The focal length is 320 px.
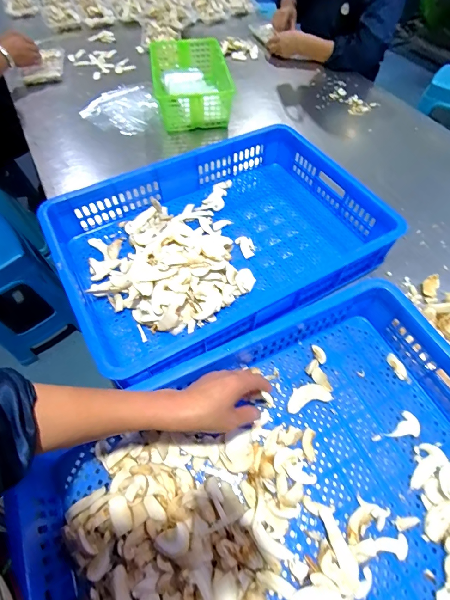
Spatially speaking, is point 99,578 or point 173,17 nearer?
point 99,578

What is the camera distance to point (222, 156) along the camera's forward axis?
74.8cm

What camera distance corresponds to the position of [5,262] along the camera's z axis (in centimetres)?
99.1

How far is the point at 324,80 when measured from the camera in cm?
109.0

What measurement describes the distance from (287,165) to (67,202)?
53.9 cm

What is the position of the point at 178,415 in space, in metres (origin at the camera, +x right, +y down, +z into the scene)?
(-0.051, 0.126, 0.348)

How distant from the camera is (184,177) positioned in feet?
2.408

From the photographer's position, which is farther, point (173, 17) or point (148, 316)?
point (173, 17)

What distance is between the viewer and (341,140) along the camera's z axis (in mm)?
937

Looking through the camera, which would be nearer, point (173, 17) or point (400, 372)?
point (400, 372)

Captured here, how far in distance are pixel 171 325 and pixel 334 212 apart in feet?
1.537

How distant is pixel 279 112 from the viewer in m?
0.998

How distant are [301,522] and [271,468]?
7.6 cm

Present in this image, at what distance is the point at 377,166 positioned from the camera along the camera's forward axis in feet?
2.880

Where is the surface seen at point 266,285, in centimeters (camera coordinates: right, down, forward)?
(8.3, -2.9, 63.2)

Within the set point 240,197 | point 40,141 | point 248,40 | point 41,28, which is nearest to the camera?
point 240,197

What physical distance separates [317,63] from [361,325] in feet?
3.636

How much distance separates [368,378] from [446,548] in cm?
22.8

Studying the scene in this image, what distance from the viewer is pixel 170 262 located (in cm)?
58.9

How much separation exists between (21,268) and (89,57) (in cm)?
79.7

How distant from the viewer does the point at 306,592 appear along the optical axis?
38.4 cm

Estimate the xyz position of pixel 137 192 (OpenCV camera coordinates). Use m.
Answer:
(-0.191, -0.233, 0.695)

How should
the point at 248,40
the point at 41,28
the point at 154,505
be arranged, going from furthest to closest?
the point at 41,28
the point at 248,40
the point at 154,505
